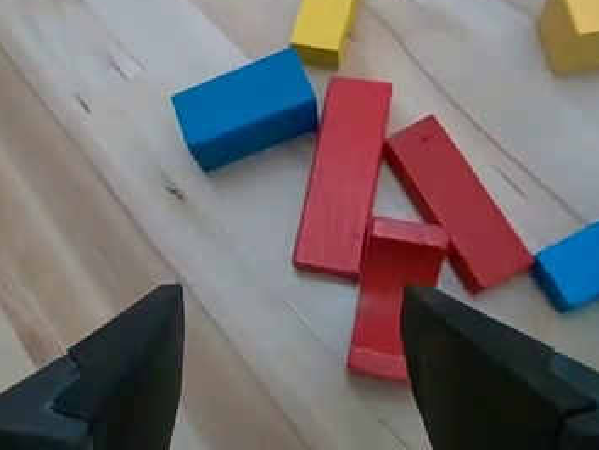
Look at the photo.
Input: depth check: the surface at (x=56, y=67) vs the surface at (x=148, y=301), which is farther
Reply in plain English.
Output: the surface at (x=56, y=67)
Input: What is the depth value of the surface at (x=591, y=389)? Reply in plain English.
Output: 2.7 in, roughly.
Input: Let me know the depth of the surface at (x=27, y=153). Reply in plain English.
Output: That's 10.9 in.
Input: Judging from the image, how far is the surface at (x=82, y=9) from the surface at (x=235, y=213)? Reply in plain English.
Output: Estimated: 6.2 in.
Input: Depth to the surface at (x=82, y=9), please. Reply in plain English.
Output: Approximately 11.9 in.
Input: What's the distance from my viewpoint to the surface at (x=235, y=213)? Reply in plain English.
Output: About 10.2 in.
